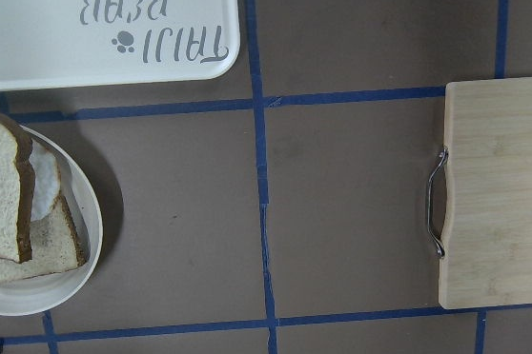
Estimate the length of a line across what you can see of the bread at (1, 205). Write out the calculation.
Physical size ~ 13.3 cm
Edges: (1, 115), (1, 257)
Apparent size = 257 - 115 = 142 px
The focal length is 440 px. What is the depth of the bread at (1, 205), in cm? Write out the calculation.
Distance = focal length * physical size / apparent size = 440 * 13.3 / 142 = 41.2 cm
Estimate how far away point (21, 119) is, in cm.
43.0
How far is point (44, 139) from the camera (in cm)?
40.9
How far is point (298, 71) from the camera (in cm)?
42.5
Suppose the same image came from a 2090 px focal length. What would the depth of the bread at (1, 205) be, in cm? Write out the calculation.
Distance = focal length * physical size / apparent size = 2090 * 13.3 / 142 = 195.8 cm
